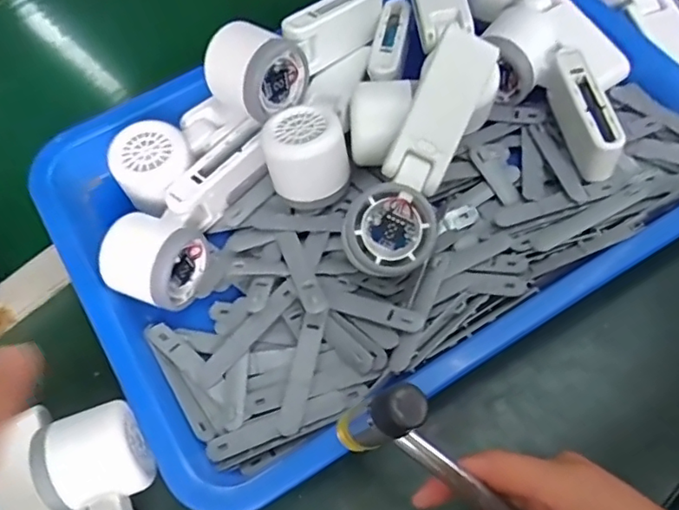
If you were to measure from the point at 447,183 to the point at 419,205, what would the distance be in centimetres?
8.9

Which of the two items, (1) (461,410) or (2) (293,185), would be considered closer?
(1) (461,410)

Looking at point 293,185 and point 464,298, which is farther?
point 293,185

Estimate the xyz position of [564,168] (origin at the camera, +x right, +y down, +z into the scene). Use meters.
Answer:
(0.167, -0.062, 0.417)

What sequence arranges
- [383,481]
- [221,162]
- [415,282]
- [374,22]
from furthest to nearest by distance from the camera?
[374,22] > [221,162] > [415,282] > [383,481]

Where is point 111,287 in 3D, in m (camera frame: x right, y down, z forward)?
(-0.156, 0.024, 0.394)

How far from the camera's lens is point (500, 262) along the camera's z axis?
0.383 metres

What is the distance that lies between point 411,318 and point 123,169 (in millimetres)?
231

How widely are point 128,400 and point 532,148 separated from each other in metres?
0.345

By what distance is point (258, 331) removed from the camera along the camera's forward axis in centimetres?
38.8

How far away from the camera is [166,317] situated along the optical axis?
40.6 cm

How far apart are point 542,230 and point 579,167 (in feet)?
0.205

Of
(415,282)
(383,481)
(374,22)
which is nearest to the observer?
(383,481)

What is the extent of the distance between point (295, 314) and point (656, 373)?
251 mm

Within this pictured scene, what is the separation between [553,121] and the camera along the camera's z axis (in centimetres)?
45.5

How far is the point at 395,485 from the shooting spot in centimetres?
33.7

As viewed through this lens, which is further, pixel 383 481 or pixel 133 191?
pixel 133 191

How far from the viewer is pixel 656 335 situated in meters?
0.375

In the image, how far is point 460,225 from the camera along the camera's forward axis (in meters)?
0.420

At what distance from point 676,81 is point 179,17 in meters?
1.612

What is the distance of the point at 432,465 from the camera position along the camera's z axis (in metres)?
0.276

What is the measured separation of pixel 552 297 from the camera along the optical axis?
0.375 metres

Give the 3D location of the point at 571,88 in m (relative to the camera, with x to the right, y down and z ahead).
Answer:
(0.170, -0.120, 0.417)
